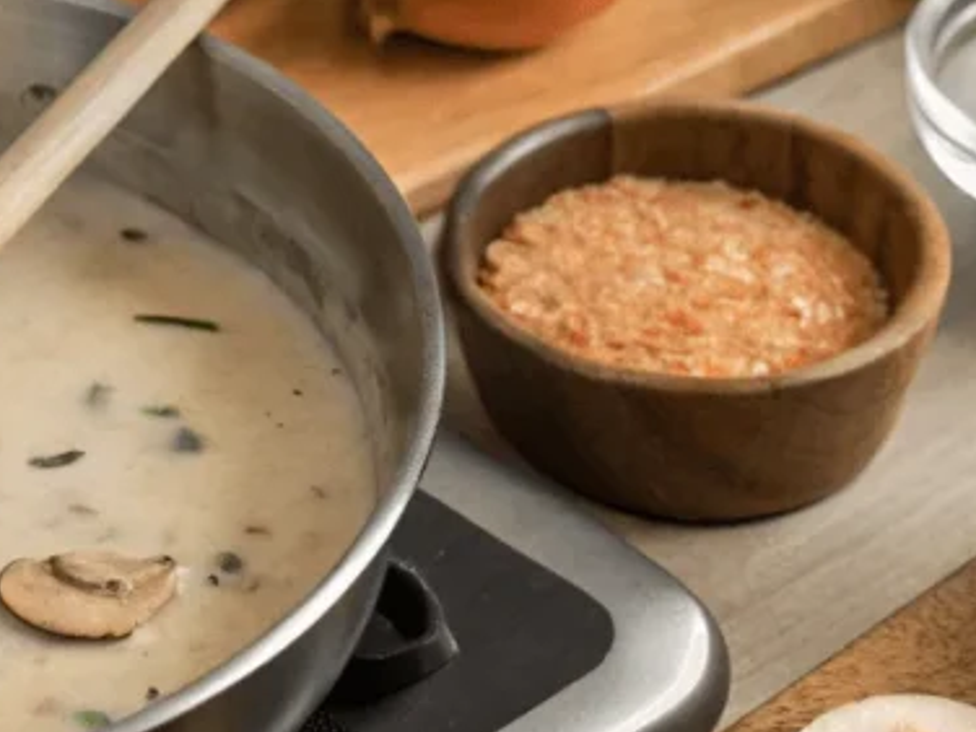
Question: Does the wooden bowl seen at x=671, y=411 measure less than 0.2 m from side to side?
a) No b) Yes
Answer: b) Yes

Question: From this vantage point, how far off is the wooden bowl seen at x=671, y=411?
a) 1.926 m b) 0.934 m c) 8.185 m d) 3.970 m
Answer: b) 0.934 m

